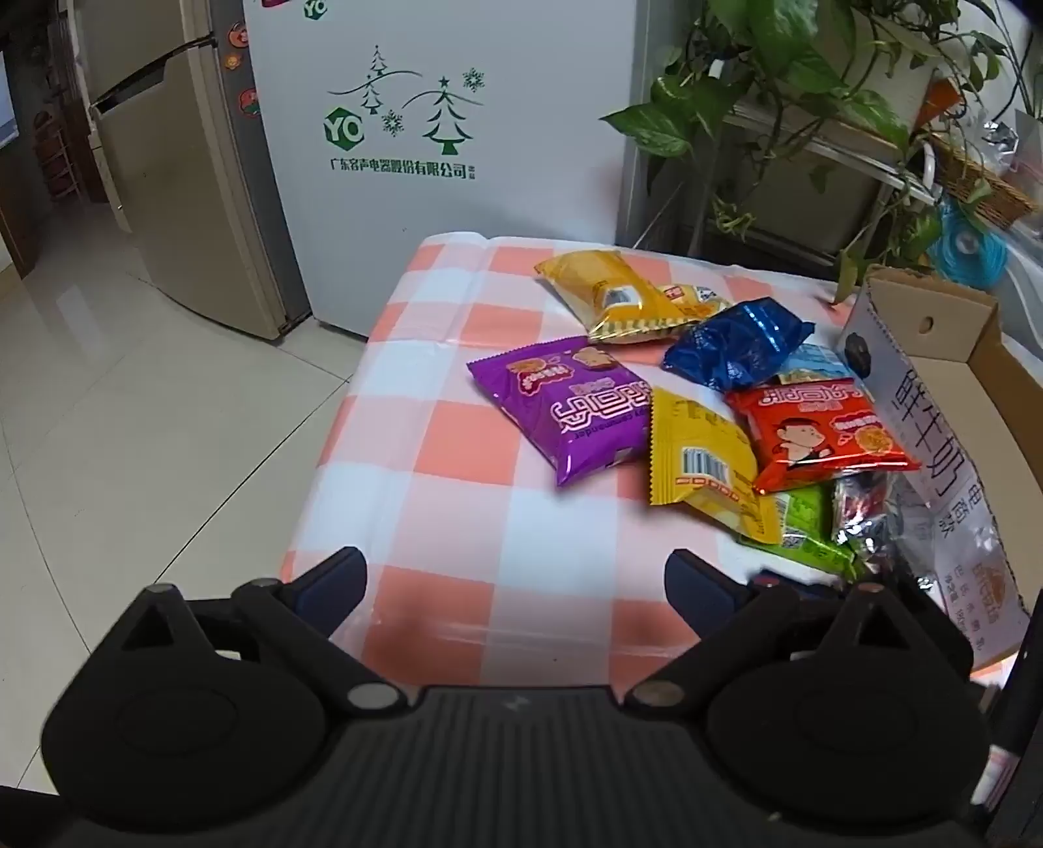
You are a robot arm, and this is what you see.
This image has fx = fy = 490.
<question>A point further along the ray from the red snack pack at x=813, y=431 past the purple-white pack at x=573, y=402 lies on which side of the purple-white pack at x=573, y=402, right or left?</question>
<answer>left</answer>
<question>Stitching this image onto the left end of a panorama, would the red snack pack at x=813, y=431 sit nearer the stitch line than the far edge?</question>
<answer>yes</answer>
